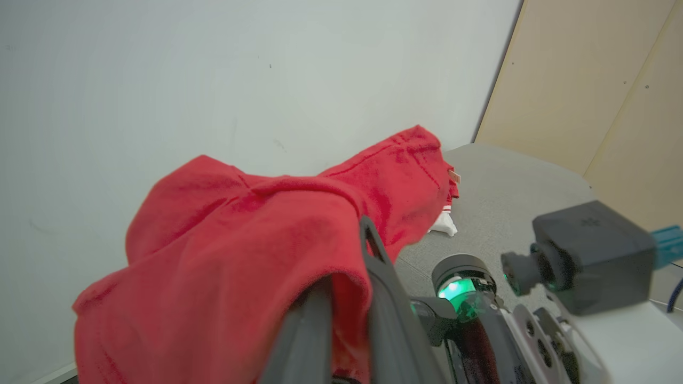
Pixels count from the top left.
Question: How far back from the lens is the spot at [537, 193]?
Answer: Close to 75.1 cm.

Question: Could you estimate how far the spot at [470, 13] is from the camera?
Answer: Close to 97.7 cm.

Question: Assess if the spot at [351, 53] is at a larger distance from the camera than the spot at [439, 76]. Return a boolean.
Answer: false

